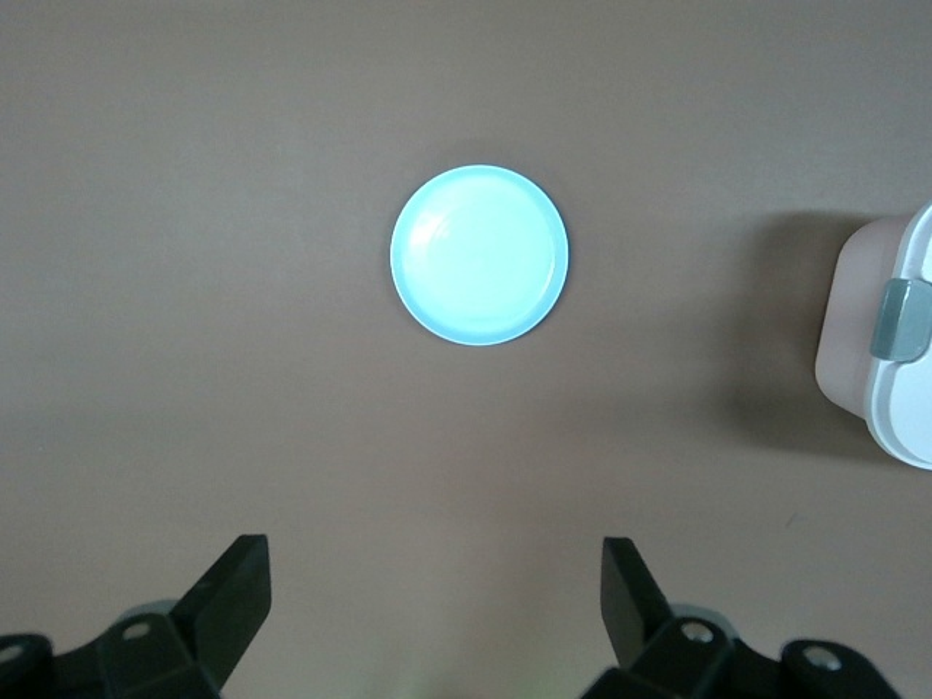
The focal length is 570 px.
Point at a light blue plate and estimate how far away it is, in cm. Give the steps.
Pixel: (481, 251)
Edge pixels: (479, 165), (479, 344)
Size in the image = 344 - 165 = 179 px
True size: about 18.5 cm
Depth = focal length * true size / size in the image = 570 * 18.5 / 179 = 58.9 cm
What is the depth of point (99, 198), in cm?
61.8
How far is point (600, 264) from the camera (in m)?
0.601
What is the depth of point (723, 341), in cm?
60.7
